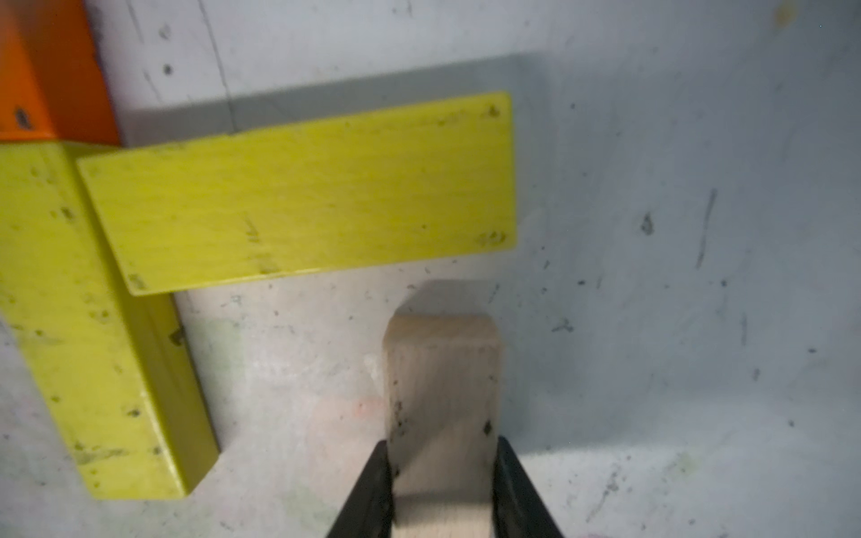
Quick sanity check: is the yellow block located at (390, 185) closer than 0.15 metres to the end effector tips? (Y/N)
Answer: Y
